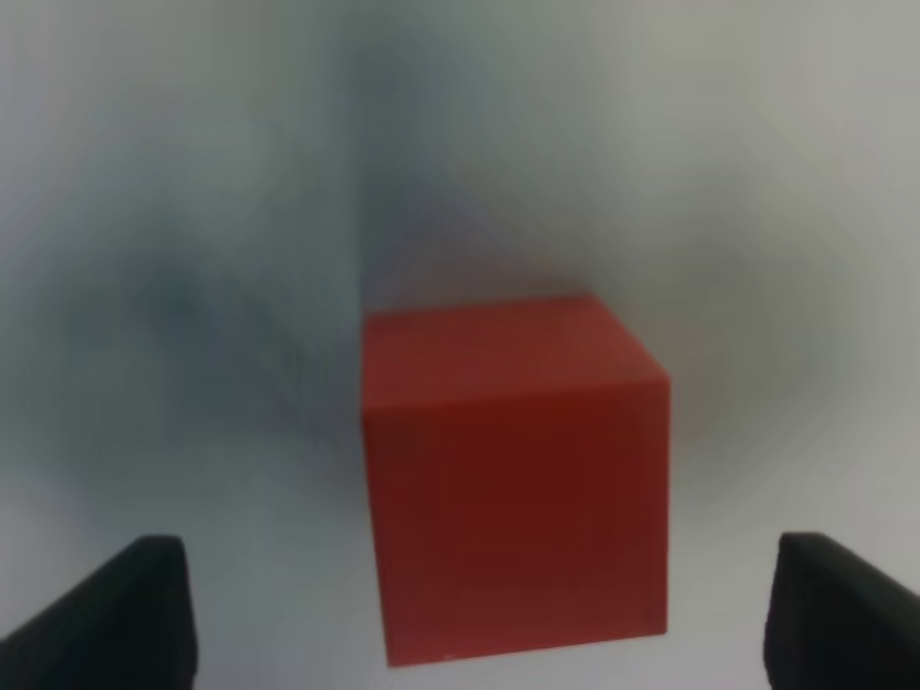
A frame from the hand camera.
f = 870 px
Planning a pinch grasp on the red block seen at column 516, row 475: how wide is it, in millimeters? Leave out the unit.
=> 40
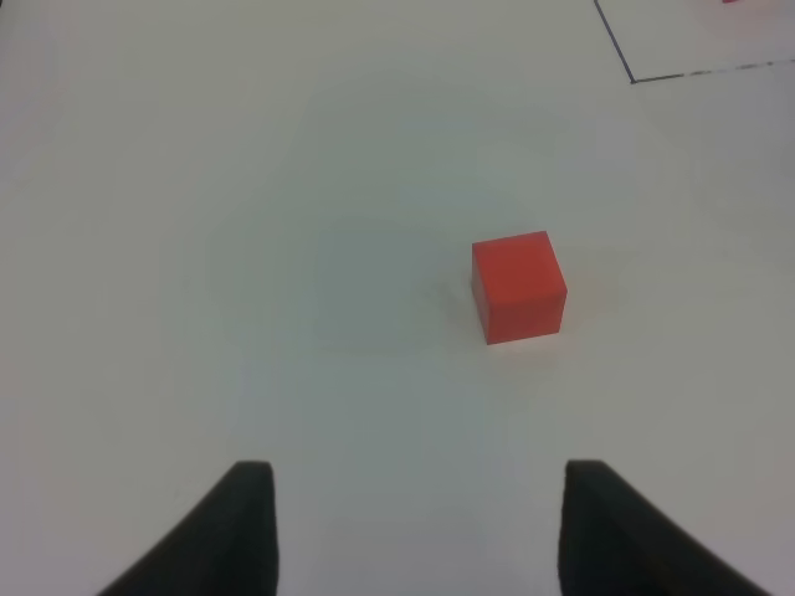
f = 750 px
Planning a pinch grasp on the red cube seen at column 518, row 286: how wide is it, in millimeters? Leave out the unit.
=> 46
